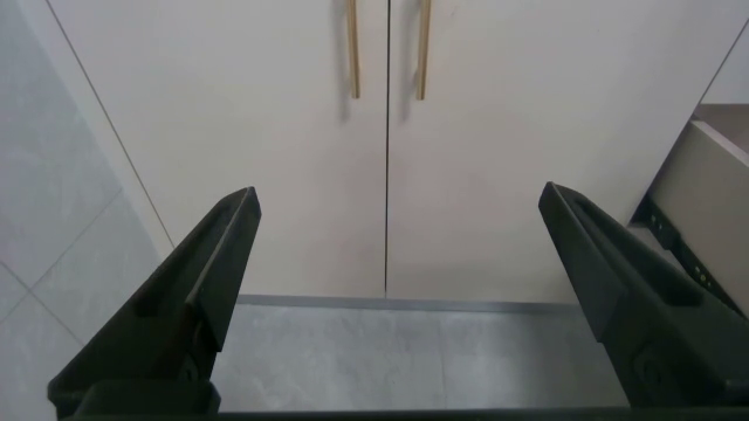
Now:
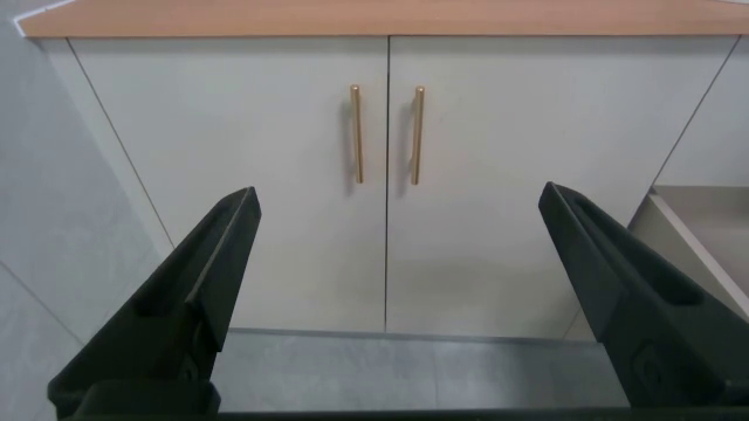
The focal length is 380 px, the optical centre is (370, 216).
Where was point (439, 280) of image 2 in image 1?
[446, 232]
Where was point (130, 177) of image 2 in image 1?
[90, 98]
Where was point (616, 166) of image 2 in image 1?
[655, 81]
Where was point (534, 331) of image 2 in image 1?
[551, 296]
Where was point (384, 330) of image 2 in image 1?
[384, 296]
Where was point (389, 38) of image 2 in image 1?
out of view
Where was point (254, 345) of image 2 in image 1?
[241, 316]
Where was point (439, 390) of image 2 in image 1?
[445, 363]
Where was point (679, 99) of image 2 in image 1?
out of view
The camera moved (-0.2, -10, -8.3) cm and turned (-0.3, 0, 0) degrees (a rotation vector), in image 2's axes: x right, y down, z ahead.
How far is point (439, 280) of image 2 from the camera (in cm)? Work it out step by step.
Match in image 1: (446, 232)
Lens distortion: small
Without the rotation = (446, 232) rotated by (0.3, 0, 0) degrees = (446, 230)
Parallax in y = 230 - 280 = -50 px
Pixels from centre = 230 - 216 = 14 px
Depth = (focal length * move down - pixels from centre * move ahead) / parallax = (380 * (-10) - 14 * (-8.3)) / (-50) = (-3800 - (-116.2)) / (-50) = -3683.8 / (-50) = 73.7 cm
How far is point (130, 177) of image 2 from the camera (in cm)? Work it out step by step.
Match in image 1: (90, 98)
Lens distortion: small
Without the rotation = (90, 98) rotated by (0.3, 0, 0) degrees = (90, 96)
Parallax in y = 96 - 177 = -81 px
Pixels from centre = 96 - 216 = -120 px
Depth = (focal length * move down - pixels from centre * move ahead) / parallax = (380 * (-10) - (-120) * (-8.3)) / (-81) = (-3800 - 996) / (-81) = -4796 / (-81) = 59.2 cm
